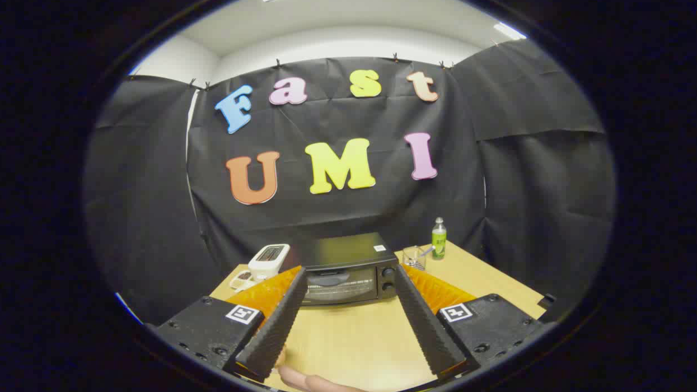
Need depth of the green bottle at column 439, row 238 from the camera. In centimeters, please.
65.4
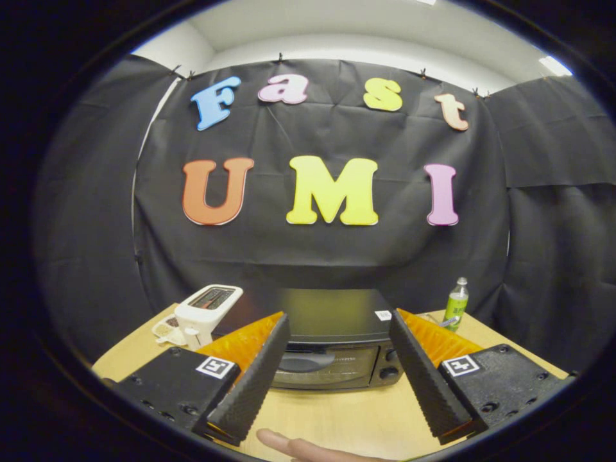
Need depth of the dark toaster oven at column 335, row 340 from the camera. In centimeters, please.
26.2
